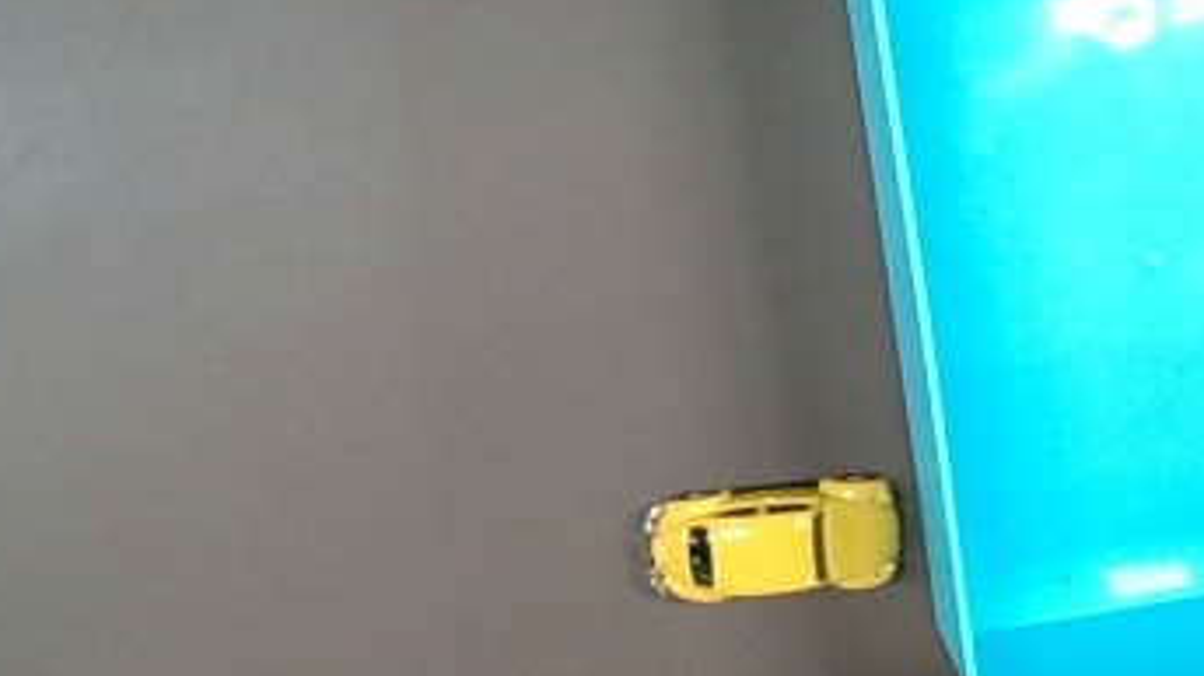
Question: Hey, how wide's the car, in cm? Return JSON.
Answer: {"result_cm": 4.6}

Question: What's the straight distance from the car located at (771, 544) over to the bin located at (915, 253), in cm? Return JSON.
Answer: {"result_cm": 14.1}

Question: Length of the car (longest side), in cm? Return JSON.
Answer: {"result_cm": 11.0}

